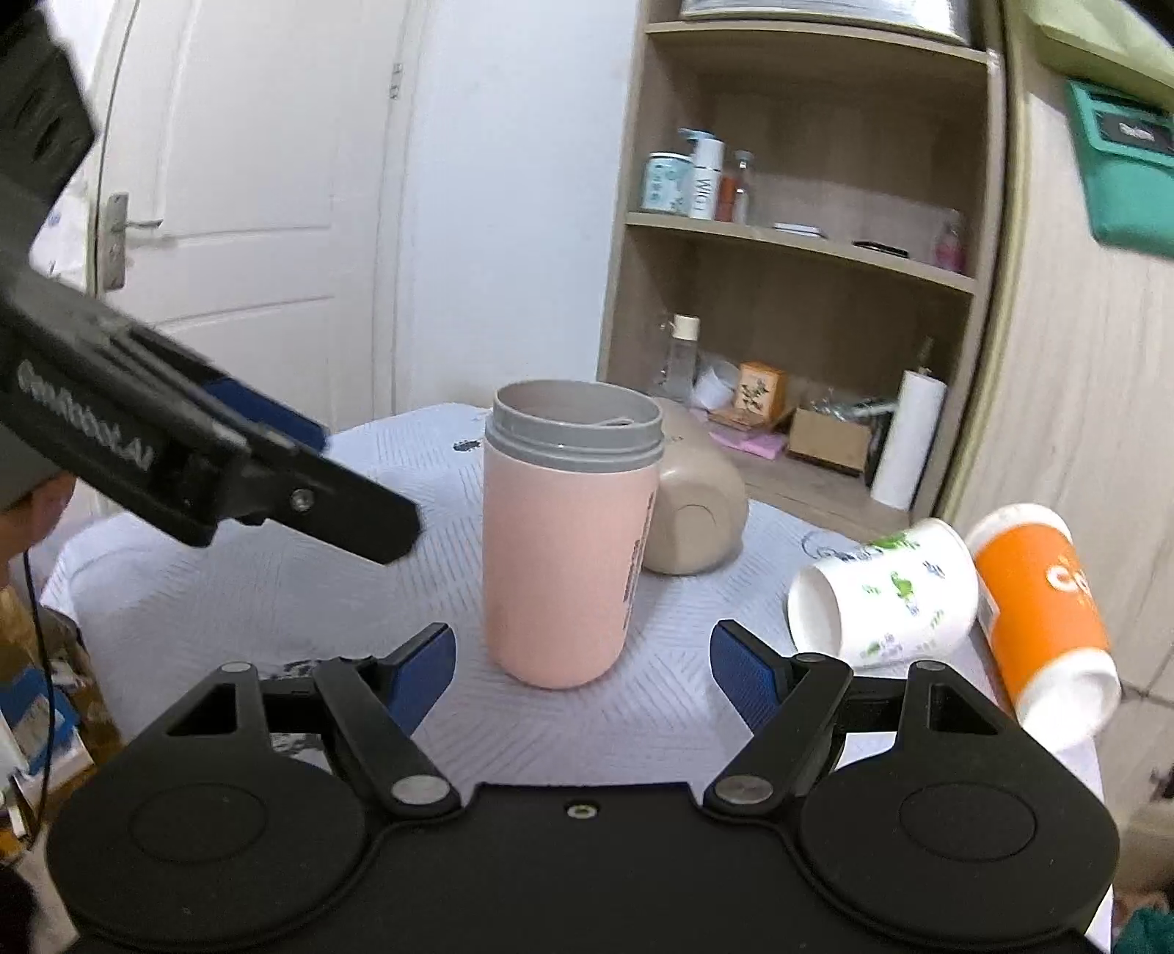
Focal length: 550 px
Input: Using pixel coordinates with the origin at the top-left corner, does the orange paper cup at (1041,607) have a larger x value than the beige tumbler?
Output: yes
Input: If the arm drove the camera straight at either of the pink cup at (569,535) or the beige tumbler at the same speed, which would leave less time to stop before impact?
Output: the pink cup
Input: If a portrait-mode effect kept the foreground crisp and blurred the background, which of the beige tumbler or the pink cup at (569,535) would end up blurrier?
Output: the beige tumbler
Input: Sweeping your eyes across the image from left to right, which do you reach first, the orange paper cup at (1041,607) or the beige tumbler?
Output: the beige tumbler
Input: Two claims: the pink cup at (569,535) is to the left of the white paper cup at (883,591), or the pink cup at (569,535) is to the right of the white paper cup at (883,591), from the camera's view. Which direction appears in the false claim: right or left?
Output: right
